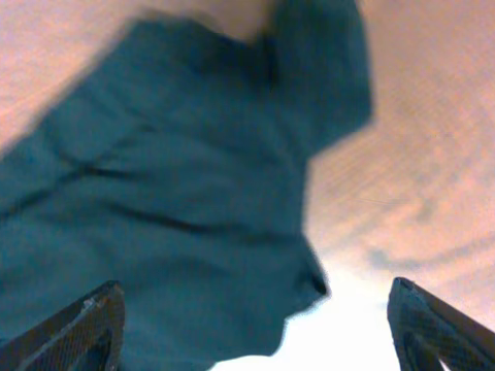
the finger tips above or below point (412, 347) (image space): Above.
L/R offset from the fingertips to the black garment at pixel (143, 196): 9.7 centimeters left.
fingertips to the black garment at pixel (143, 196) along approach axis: 18.9 centimeters.
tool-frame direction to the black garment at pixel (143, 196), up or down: Down.
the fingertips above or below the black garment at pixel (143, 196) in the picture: Below.
